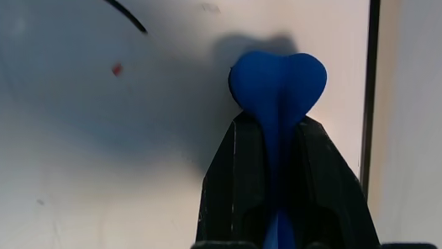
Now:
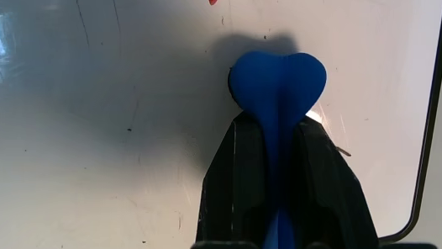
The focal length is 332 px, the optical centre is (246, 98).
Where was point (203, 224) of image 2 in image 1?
on the gripper
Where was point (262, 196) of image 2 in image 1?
on the gripper
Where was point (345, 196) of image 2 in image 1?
on the gripper
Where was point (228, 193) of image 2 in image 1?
on the gripper
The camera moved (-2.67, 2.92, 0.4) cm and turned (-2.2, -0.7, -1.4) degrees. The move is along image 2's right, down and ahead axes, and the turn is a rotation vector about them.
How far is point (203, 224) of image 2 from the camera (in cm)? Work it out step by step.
Same point in image 1: it moves with the camera, so can't triangulate
Depth ~ 7.6 cm
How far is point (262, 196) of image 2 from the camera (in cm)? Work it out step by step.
Same point in image 1: it moves with the camera, so can't triangulate
Depth ~ 8.1 cm
